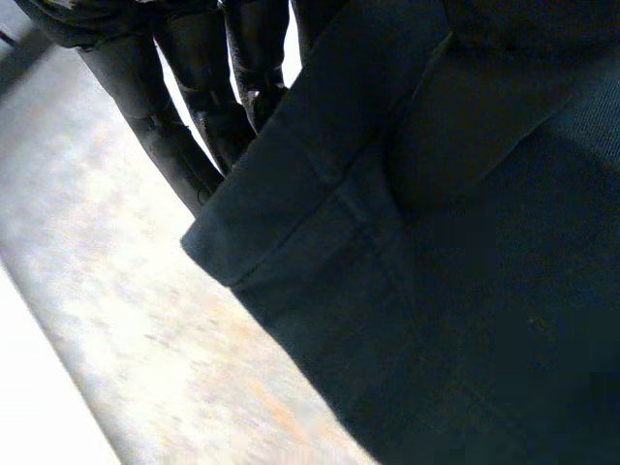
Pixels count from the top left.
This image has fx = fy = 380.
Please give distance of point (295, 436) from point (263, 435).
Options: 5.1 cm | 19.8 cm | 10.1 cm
10.1 cm
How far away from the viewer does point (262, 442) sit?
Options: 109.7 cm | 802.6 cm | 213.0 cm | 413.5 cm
109.7 cm
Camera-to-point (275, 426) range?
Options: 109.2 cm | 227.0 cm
109.2 cm
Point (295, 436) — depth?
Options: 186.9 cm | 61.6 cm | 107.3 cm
107.3 cm
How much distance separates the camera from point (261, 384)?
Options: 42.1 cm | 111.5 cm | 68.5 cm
111.5 cm
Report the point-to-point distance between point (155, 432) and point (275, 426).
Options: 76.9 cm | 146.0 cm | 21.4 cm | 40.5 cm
40.5 cm
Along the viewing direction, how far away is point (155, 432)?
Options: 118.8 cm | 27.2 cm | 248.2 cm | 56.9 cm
118.8 cm
